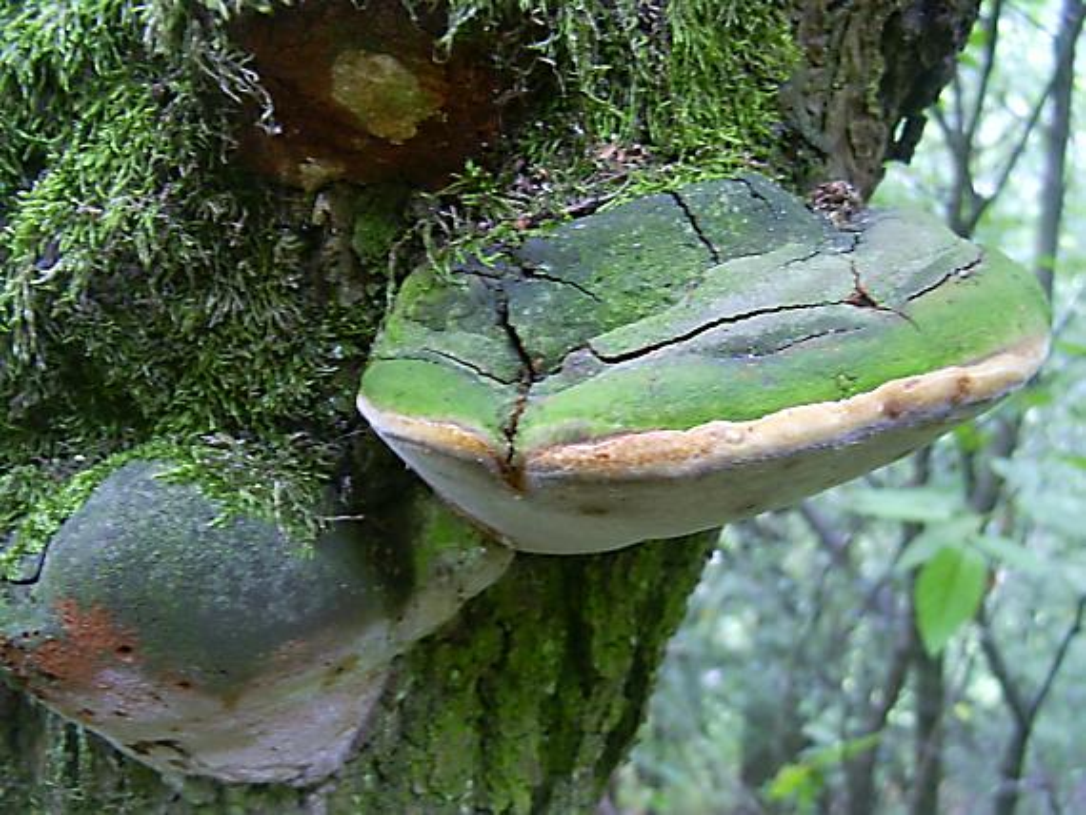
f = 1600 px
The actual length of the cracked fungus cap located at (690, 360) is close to 15.0 cm.
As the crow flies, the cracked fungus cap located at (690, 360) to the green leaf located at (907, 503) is 46.4 cm.
